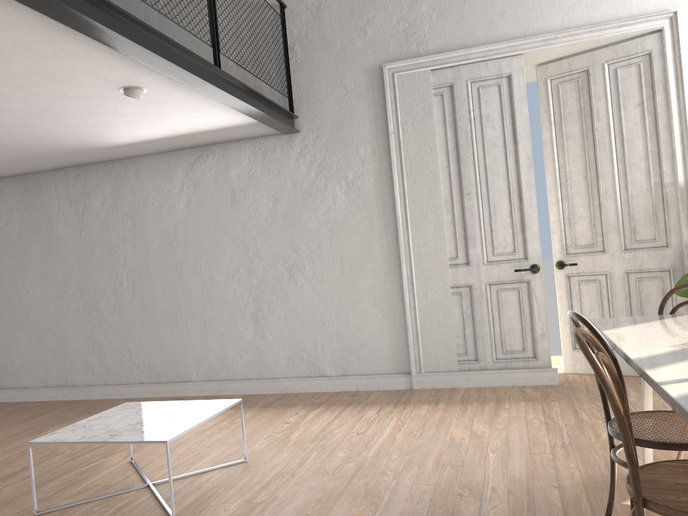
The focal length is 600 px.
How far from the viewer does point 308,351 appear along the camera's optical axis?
5644 mm

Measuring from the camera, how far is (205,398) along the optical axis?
5775 mm

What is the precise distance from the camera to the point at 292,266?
18.6 ft

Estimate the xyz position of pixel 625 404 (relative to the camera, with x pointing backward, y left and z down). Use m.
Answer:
(-1.94, -0.92, 0.46)

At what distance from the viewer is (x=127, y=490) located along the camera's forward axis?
3.40m

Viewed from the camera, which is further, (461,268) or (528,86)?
(528,86)

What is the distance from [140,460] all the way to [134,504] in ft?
2.68

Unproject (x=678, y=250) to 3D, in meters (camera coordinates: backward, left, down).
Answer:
(-4.79, -2.69, -0.10)

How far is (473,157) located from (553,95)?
3.19 feet

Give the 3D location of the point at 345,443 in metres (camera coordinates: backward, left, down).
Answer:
(-3.94, -0.01, 1.19)

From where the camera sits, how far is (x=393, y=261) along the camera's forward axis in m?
5.40

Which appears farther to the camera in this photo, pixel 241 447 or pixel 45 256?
pixel 45 256

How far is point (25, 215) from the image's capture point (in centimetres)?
648

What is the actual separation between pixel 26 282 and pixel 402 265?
4.16 m

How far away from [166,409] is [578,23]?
4364 mm

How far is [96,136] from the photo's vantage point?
508 cm

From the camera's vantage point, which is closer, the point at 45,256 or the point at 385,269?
the point at 385,269

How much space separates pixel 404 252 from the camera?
17.5 ft

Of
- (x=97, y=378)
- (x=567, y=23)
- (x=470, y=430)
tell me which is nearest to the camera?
(x=470, y=430)

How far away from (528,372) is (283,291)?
2.33m

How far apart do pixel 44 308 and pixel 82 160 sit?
1695mm

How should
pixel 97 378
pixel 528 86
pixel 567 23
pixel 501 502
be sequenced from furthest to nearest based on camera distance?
pixel 528 86, pixel 97 378, pixel 567 23, pixel 501 502

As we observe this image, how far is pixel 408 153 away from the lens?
5337 mm
